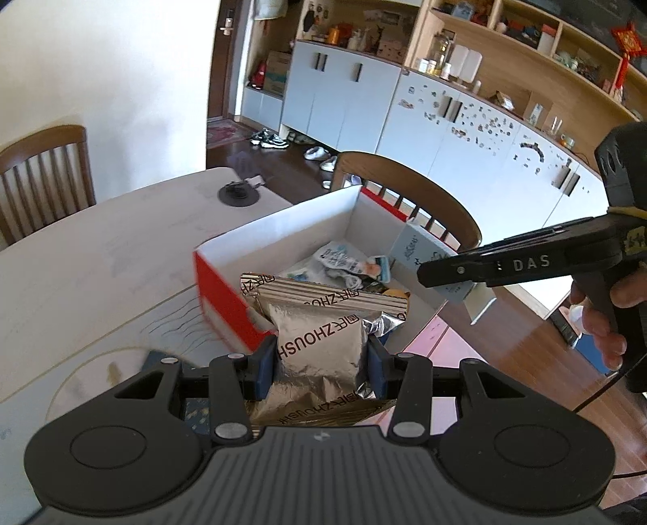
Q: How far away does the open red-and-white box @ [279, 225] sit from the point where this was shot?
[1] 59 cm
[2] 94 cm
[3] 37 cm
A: 3
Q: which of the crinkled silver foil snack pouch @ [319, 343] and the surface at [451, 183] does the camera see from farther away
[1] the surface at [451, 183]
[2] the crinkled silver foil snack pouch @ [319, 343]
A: 1
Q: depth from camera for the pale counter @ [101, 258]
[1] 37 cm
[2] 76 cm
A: 1
